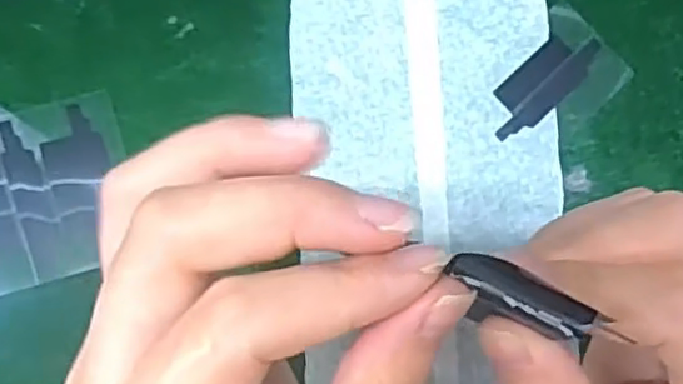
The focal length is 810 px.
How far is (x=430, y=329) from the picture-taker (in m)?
0.156

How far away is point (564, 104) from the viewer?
0.284 metres

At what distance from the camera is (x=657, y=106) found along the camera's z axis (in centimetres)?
28.3

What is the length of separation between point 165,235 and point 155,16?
156 mm

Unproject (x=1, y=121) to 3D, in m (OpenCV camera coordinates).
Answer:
(-0.107, -0.022, 0.282)

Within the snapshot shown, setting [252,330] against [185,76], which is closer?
[252,330]

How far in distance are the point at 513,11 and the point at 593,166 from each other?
6.2 cm

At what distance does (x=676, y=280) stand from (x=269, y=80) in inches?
6.46

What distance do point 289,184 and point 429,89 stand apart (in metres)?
0.142

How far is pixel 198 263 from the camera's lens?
15.2 centimetres

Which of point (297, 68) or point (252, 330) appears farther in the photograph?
point (297, 68)

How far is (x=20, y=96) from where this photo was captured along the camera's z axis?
28.3 centimetres

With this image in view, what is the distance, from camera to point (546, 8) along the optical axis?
0.288m

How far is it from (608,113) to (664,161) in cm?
2.7

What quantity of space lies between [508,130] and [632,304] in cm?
12.9

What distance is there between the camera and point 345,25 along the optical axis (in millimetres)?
288

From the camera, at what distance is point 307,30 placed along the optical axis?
11.31 inches

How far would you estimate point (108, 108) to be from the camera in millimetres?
285

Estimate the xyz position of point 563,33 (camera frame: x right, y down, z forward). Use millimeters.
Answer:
(80, -57, 288)

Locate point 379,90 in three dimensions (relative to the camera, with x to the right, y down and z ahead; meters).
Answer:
(0.014, -0.035, 0.284)

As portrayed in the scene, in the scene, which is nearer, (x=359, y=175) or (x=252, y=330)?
(x=252, y=330)
